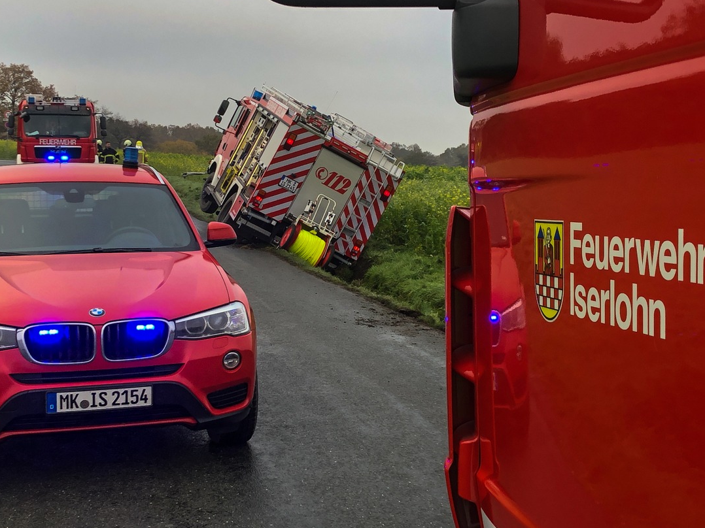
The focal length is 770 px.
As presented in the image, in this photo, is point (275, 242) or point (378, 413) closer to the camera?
point (378, 413)

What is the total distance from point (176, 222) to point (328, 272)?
880 centimetres

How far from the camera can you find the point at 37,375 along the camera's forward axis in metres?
3.85

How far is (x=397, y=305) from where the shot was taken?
32.8 ft

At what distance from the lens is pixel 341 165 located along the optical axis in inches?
585

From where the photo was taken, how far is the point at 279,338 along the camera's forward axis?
7427mm

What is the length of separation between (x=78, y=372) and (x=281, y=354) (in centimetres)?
301

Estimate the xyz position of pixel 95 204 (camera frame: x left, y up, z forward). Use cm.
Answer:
(176, 41, 534)

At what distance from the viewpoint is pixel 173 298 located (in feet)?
13.7

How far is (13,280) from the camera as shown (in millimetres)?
4235

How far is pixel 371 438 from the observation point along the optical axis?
4.79m

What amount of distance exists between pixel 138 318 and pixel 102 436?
3.93 feet

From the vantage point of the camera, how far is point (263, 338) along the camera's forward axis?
7.38m

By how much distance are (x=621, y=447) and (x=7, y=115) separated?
2305 cm

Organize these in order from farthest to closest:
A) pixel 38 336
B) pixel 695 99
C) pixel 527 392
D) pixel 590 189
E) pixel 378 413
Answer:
pixel 378 413
pixel 38 336
pixel 527 392
pixel 590 189
pixel 695 99

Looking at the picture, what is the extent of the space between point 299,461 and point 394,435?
0.73 meters

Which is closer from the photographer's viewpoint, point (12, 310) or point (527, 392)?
point (527, 392)

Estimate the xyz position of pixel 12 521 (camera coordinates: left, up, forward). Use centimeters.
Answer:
(157, -119, 360)

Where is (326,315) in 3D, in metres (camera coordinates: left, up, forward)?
(0.29, -0.59, 8.84)

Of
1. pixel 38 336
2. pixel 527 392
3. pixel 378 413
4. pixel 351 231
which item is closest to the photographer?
pixel 527 392

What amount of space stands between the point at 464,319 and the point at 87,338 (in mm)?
2420

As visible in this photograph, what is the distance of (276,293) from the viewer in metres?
10.1

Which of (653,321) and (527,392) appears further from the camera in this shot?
(527,392)
